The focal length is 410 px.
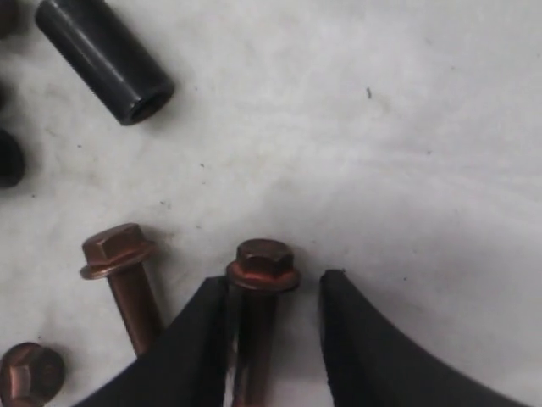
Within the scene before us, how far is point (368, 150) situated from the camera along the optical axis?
11.5cm

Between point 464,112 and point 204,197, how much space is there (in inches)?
2.94

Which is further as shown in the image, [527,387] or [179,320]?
[527,387]

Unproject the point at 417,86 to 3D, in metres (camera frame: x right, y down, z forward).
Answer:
(0.038, -0.027, 0.112)

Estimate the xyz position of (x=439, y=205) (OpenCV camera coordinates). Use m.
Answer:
(0.046, 0.006, 0.116)

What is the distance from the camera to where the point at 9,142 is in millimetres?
114

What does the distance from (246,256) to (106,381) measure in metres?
0.062

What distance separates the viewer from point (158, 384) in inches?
2.81

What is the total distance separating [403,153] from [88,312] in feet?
0.331

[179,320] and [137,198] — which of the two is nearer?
[179,320]

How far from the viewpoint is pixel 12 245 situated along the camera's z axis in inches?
4.72

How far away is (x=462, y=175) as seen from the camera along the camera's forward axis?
115 mm

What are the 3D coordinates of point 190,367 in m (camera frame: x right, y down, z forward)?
(-0.016, 0.034, 0.077)

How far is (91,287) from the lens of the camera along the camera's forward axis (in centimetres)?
12.1

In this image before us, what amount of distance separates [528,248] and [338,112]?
2.57 inches

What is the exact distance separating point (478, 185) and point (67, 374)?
0.131 m

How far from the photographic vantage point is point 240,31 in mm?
112

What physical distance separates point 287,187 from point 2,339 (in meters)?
0.095

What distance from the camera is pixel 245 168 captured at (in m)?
0.116

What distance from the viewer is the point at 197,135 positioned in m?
0.115
